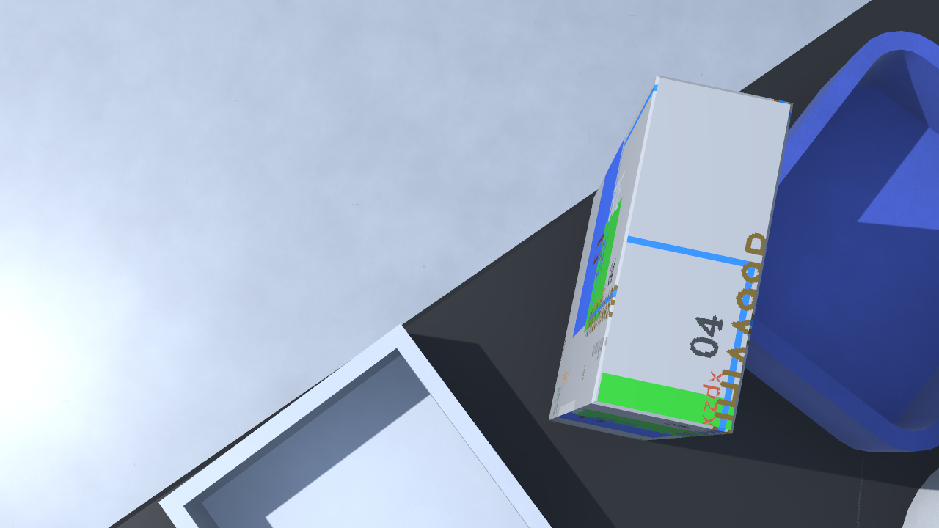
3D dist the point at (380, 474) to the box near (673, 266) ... 20.0 cm
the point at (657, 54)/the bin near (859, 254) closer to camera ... the bin near (859, 254)
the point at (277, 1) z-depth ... 120.6 cm
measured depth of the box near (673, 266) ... 35.0 cm
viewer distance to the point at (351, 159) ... 118.7 cm
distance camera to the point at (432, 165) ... 118.6 cm
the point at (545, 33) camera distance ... 120.4 cm
